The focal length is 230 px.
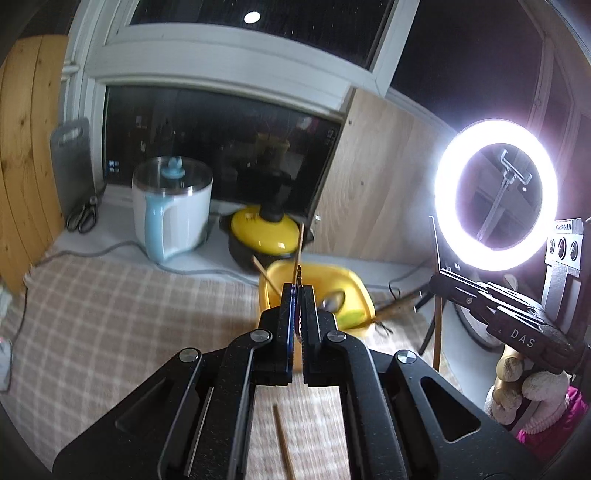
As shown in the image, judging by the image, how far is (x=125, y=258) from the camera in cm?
35.5

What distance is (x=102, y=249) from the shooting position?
1.130 feet

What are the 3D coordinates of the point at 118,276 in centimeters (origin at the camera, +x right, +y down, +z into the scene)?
(-32.7, 7.9, 31.7)

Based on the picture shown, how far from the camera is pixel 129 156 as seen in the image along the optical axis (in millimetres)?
459

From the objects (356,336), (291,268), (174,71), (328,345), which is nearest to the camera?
(328,345)

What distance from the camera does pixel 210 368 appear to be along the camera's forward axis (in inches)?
2.64

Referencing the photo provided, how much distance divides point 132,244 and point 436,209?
587 mm

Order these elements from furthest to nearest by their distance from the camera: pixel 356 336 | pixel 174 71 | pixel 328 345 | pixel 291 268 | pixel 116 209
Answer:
pixel 116 209 > pixel 174 71 > pixel 291 268 > pixel 356 336 > pixel 328 345

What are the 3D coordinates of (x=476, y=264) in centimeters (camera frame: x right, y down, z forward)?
(32.5, 5.6, 31.4)

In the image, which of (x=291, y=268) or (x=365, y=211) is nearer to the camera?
(x=291, y=268)

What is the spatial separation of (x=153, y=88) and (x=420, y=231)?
0.83 metres

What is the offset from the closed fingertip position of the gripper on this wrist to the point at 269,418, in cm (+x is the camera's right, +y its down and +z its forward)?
(-3.7, 21.6, 10.1)

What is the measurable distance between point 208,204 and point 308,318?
398 mm

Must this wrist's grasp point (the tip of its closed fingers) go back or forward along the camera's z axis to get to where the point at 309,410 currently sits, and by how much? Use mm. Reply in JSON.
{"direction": "forward", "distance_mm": 125}

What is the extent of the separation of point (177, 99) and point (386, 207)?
1.910ft

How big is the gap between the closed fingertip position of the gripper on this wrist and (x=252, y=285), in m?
0.31

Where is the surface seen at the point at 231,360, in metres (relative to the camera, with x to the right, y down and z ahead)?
(-0.021, 0.042, 0.064)

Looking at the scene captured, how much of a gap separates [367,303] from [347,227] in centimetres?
29.9

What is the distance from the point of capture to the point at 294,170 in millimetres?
579

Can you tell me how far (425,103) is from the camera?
0.49 meters

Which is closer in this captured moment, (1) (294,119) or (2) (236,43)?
(2) (236,43)

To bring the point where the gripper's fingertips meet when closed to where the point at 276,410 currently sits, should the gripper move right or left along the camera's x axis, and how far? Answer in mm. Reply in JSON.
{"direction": "left", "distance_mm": 27}

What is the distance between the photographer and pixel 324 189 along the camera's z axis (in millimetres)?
499

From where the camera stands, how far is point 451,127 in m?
0.54

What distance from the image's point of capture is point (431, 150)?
0.49 metres

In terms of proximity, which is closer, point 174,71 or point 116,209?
point 174,71

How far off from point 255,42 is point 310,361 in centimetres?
50.1
